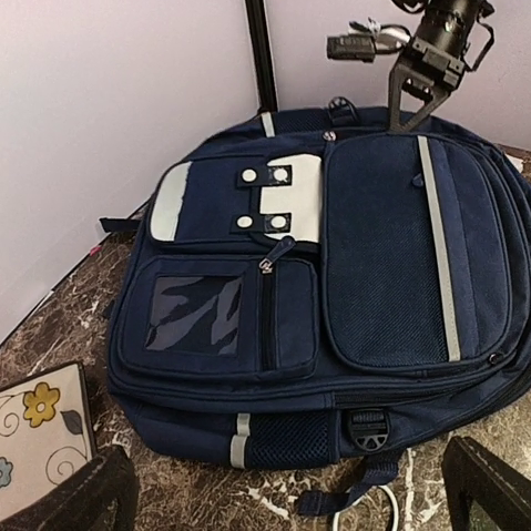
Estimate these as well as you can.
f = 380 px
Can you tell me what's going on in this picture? A navy backpack with cream accents lies on a brown marbled surface, with a flower-patterned item to its left, a black mechanical arm above it and dark gripper fingers at the bottom edge.
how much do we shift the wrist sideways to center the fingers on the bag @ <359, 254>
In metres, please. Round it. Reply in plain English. The left/right gap between the gripper fingers and the bag @ <359, 254> measures 0.06m right.
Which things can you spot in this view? Backpack, flower-patterned item, black mechanical arm, gripper fingers
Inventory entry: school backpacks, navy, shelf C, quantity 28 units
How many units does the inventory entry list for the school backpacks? The entry lists 28 units.
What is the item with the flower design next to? A navy blue backpack
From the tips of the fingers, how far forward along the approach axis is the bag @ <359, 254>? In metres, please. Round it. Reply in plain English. In the pointing direction, the distance still to close between the jaws and the bag @ <359, 254> is 0.21m.
